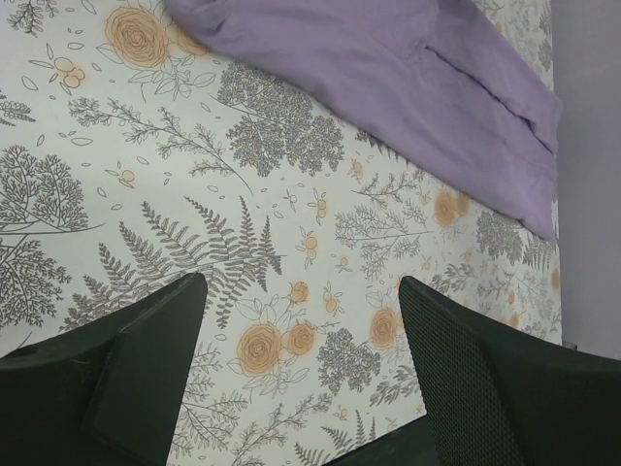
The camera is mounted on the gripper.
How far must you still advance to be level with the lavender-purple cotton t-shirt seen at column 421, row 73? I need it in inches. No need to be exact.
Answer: 13 in
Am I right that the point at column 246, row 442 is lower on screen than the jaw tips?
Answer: Yes
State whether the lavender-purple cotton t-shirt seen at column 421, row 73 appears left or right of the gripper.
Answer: Right
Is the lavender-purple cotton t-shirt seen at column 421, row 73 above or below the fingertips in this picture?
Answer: Above
